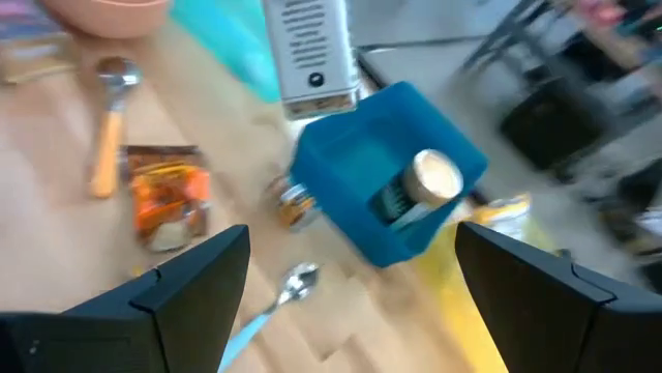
The spoon at (292, 285) from point (498, 86), distance?
About 337 cm.
Which is more close to camera, point (570, 65) or the spoon at (292, 285)?
The spoon at (292, 285).
Range to point (546, 103)?
About 234 cm.
Find the depth of point (401, 54).
About 267 cm.
